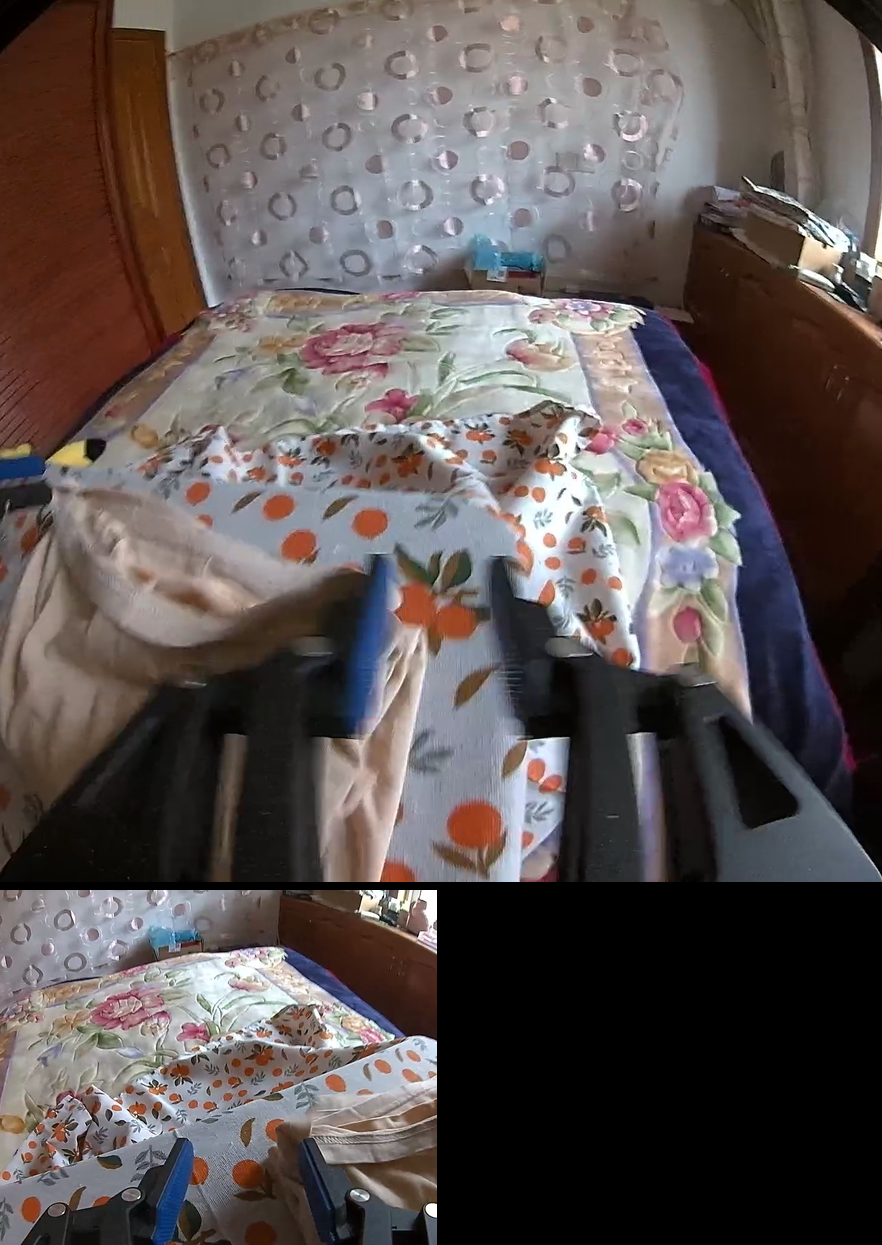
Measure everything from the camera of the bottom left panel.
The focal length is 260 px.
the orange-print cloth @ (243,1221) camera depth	13.4 centimeters
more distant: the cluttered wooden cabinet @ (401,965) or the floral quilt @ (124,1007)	the cluttered wooden cabinet
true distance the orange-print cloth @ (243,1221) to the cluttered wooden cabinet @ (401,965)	140.0 centimeters
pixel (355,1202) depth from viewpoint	6.5 centimeters
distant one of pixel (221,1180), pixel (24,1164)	pixel (24,1164)
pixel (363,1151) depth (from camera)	11.6 centimeters
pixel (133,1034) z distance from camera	71.4 centimeters
